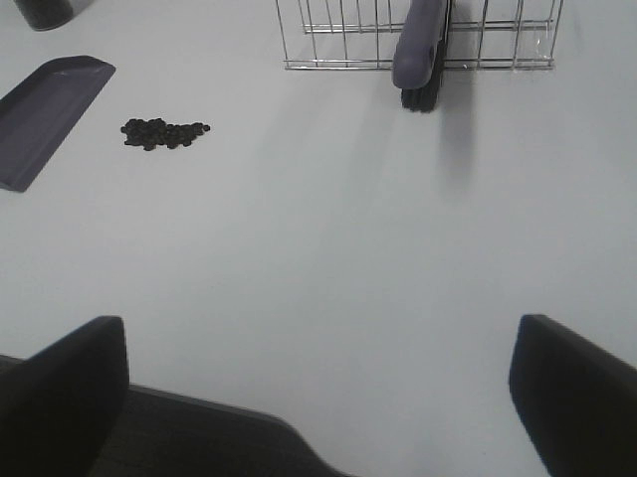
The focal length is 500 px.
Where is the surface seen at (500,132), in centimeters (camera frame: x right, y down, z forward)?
(17.5, -8.5, 48.2)

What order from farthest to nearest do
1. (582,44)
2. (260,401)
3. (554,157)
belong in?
1. (582,44)
2. (554,157)
3. (260,401)

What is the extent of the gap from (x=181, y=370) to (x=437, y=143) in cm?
30.7

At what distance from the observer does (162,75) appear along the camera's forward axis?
623 millimetres

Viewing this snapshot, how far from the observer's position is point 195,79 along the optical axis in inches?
23.94

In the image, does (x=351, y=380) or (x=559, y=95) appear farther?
(x=559, y=95)

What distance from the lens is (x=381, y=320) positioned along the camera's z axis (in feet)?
1.219

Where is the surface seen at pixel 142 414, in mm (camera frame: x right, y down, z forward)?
(-122, 134, 348)

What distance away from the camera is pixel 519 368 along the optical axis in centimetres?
11.8

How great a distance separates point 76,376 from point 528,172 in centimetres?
42.6

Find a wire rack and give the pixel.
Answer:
[339, 35]

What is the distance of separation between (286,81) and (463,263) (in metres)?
0.311

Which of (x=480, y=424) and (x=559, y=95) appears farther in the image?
(x=559, y=95)

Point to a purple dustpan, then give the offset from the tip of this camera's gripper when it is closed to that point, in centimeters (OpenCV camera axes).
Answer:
(45, 114), offset (-32.7, -15.9, 48.1)

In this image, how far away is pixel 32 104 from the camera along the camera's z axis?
2.032 ft

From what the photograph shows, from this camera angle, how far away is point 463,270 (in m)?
0.389

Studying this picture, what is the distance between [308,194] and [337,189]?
0.092 feet

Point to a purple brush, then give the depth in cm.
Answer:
[422, 49], 35.6 cm

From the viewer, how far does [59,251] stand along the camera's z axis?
1.501 feet

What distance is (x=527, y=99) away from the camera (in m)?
0.508
